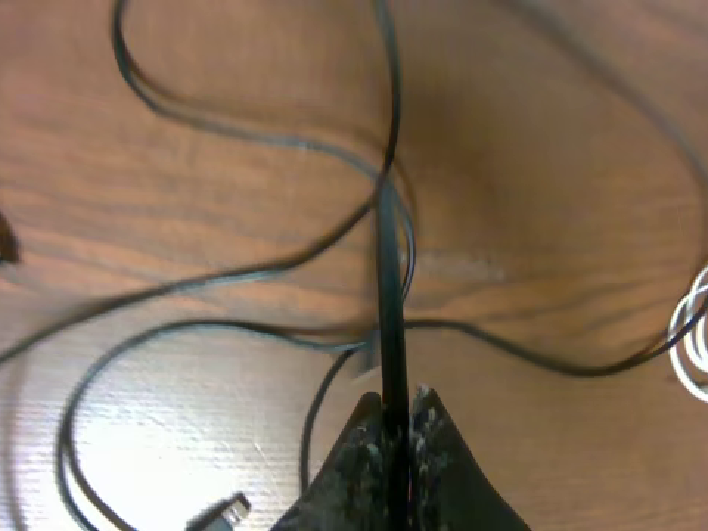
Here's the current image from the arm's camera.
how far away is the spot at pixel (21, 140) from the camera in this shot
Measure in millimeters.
273 mm
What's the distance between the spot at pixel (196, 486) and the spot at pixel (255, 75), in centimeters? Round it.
25 cm
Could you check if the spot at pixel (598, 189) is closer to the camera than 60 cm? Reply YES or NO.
YES
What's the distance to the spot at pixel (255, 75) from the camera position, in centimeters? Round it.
29 cm
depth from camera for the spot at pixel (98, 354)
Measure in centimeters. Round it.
28 cm
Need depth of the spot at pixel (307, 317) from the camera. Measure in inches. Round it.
12 in
